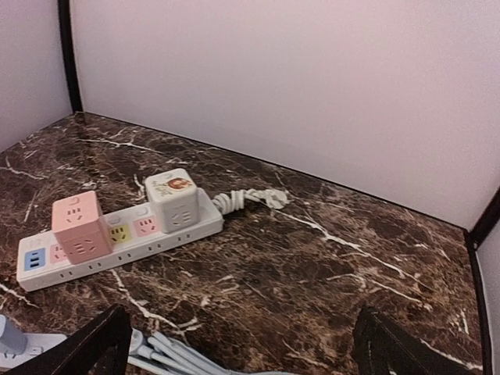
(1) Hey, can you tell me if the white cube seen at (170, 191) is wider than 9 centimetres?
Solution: no
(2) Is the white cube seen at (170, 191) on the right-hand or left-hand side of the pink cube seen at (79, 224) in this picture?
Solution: right
